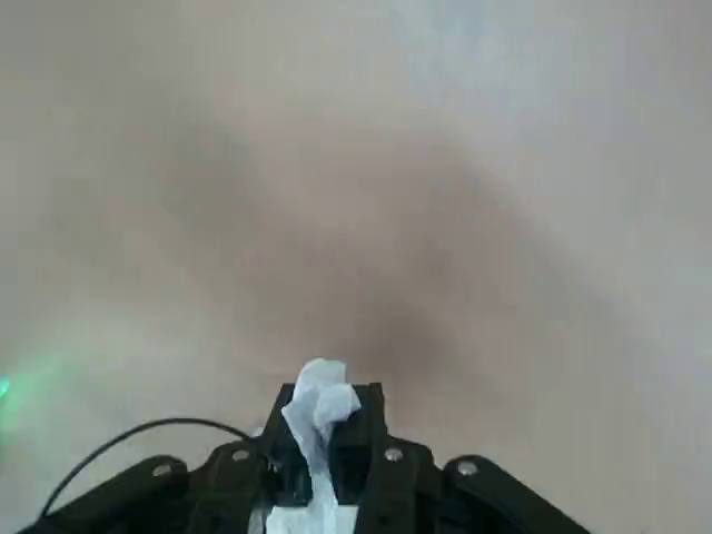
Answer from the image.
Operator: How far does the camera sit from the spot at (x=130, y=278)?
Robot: around 41 centimetres
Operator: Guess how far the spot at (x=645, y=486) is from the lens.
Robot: around 37 centimetres
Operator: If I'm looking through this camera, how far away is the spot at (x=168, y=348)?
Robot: around 43 centimetres
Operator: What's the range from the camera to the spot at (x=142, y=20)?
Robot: around 32 centimetres
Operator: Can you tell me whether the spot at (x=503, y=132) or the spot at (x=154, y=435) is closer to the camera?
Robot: the spot at (x=503, y=132)
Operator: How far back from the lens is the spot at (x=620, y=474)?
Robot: around 37 centimetres
